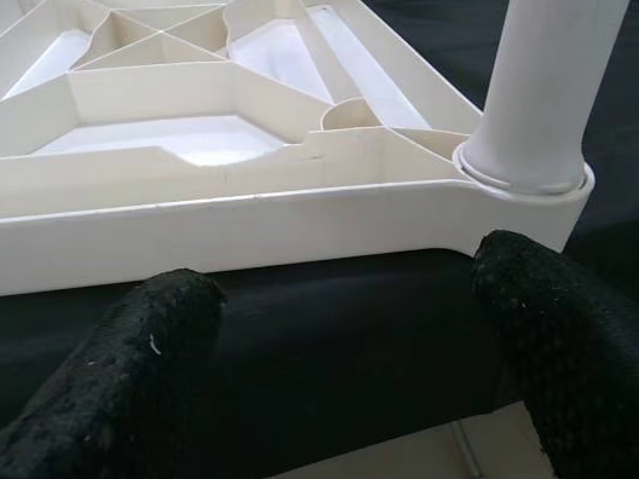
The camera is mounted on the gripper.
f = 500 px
The distance from the camera to the corner leg near 546,82 comes out to 15 centimeters.
Pixel 383,165 sits 21 centimeters from the camera.
The distance from the camera to pixel 368,253 is 19 centimeters.
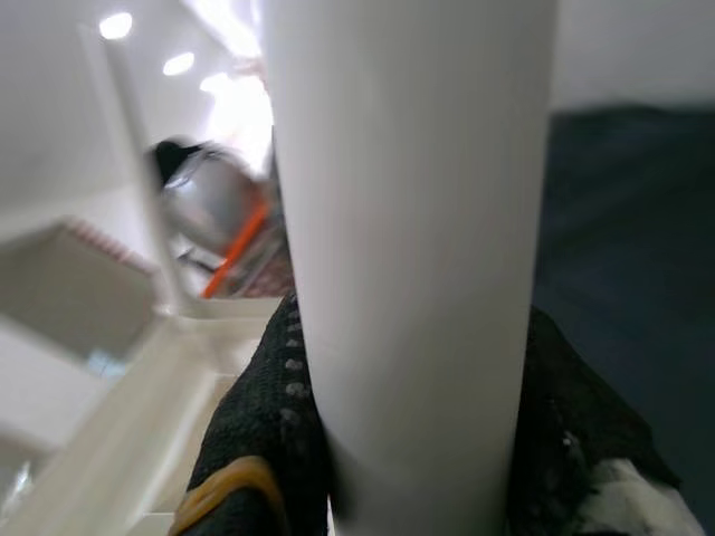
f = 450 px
The distance from the camera to pixel 400,371 comes out to 5 centimeters.
The leg near 412,256 sits 5 centimeters from the camera.
The distance from the camera to pixel 464,423 is 6 centimeters.
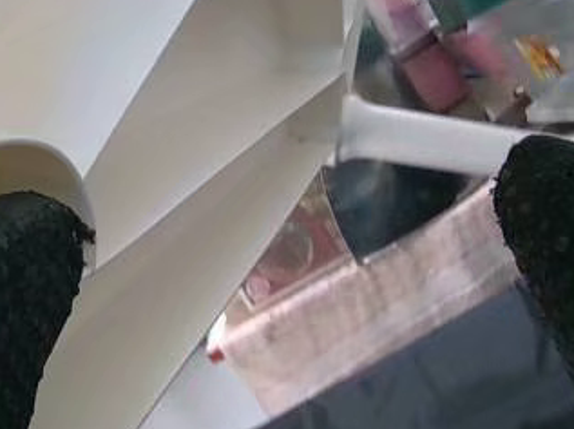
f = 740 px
The distance from the camera to pixel 31,317 comes out to 8 centimeters.
Pixel 542,279 sits 9 centimeters from the camera.
The distance from the camera to pixel 20,174 is 10 centimeters.
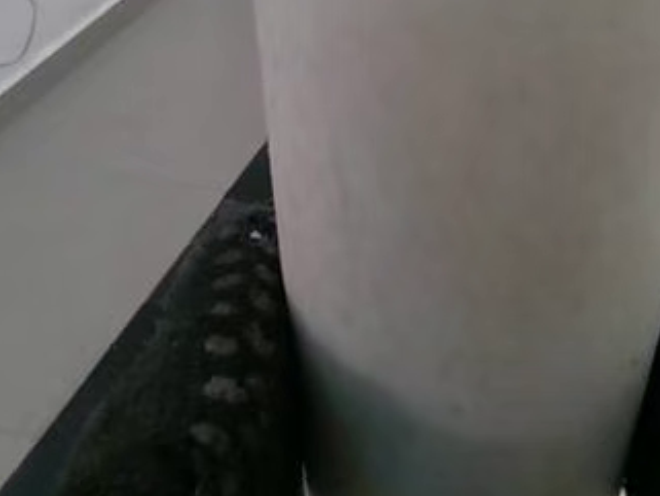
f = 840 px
The distance from the camera to the leg near 500,99 comes out to 5 centimeters.
Pixel 613,320 sits 6 centimeters from the camera.
The distance from the camera to pixel 301,416 is 8 centimeters.
